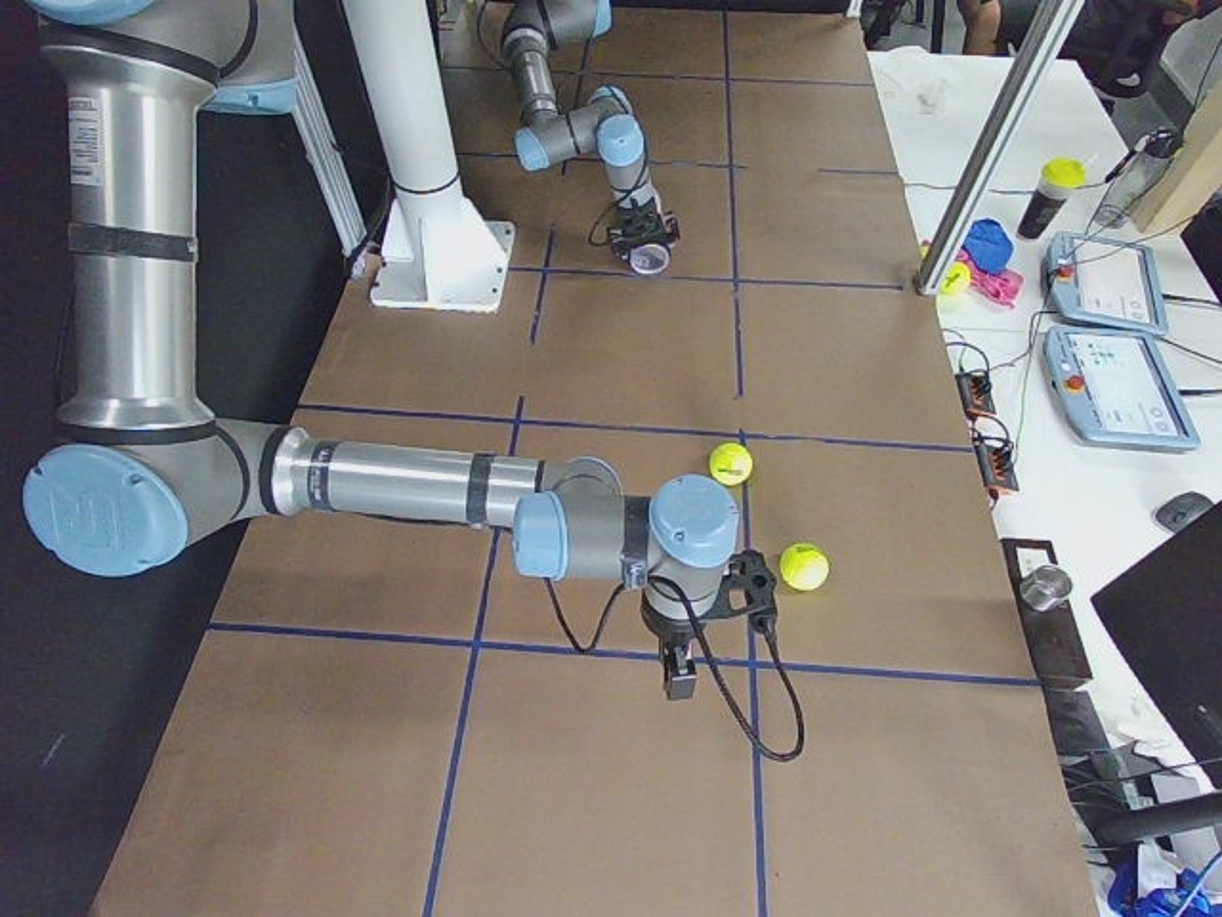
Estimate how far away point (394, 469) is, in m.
0.725
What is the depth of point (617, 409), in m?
1.268
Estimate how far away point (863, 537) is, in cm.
112.2
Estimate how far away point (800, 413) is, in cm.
126.9
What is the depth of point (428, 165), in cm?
122.9
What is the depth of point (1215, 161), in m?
1.552
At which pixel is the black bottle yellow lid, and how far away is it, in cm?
(1060, 176), 156.1 cm
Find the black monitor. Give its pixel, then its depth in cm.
(1161, 619), 89.6 cm
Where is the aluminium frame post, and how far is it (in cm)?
(991, 155), 117.8 cm
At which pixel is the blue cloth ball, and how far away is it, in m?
(988, 243), 1.670 m
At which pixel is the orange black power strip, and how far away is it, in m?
(974, 388), 1.382 m
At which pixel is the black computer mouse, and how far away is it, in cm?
(1175, 511), 125.2 cm
